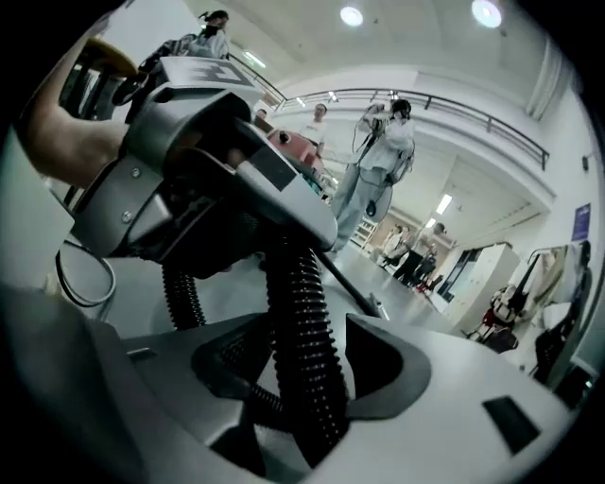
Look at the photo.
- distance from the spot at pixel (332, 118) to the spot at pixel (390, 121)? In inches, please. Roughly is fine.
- About 107 in
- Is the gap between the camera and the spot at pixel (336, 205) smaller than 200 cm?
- Yes
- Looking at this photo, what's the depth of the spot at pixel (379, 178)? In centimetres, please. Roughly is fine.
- About 98 cm
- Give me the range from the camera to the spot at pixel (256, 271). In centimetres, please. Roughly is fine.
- About 40 cm
